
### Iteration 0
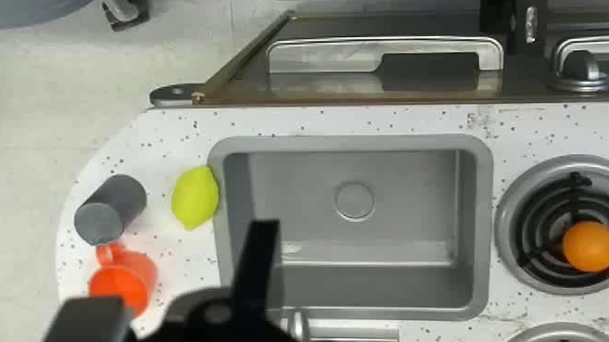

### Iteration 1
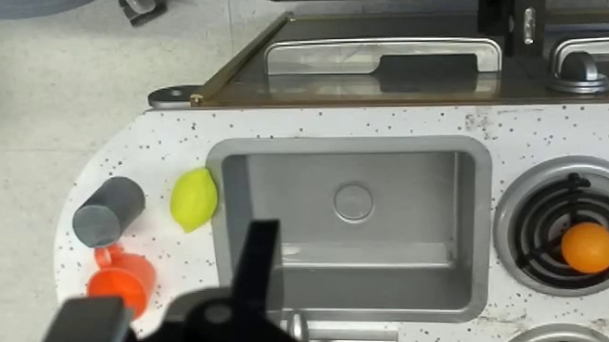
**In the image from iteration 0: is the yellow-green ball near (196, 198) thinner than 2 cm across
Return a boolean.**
false

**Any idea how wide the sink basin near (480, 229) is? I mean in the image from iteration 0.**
25.2 cm

